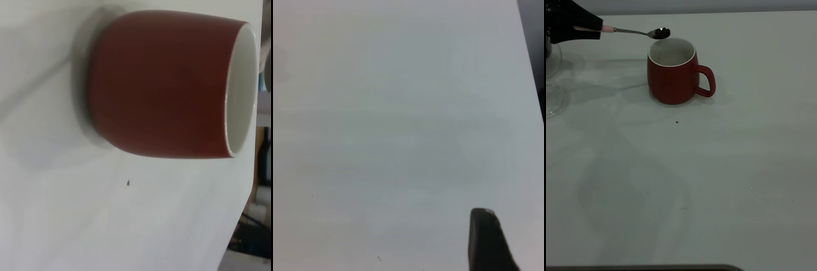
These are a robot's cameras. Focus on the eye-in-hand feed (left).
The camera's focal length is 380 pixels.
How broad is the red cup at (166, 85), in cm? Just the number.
11.4
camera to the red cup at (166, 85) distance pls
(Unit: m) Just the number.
0.196
